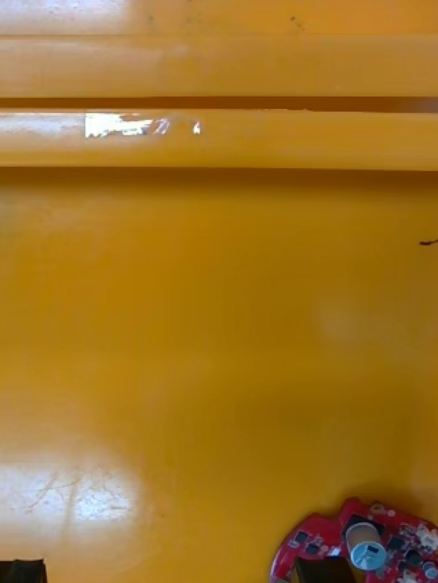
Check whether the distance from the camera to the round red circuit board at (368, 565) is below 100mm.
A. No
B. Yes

A

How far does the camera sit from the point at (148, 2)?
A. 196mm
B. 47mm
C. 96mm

A

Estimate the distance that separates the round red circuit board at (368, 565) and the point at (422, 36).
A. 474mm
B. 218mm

B

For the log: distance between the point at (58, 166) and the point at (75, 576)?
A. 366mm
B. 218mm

B

